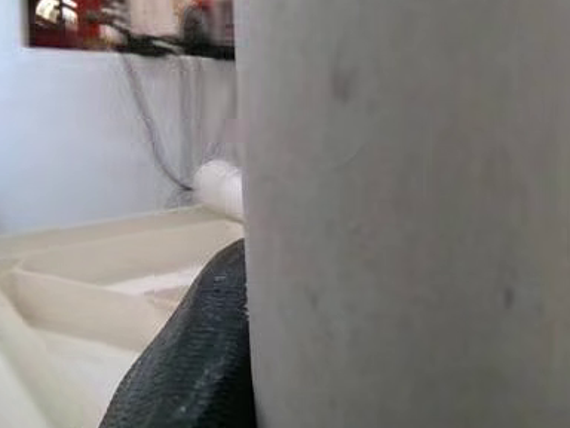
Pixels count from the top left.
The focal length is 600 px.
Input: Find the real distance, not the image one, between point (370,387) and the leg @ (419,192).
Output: around 1.8 cm
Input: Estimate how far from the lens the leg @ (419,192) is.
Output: around 5.2 cm
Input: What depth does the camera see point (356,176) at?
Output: around 5.3 cm
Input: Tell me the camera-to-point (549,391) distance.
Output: around 5.4 cm
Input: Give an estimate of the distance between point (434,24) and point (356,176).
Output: around 1.5 cm
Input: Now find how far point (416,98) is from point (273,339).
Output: around 2.6 cm
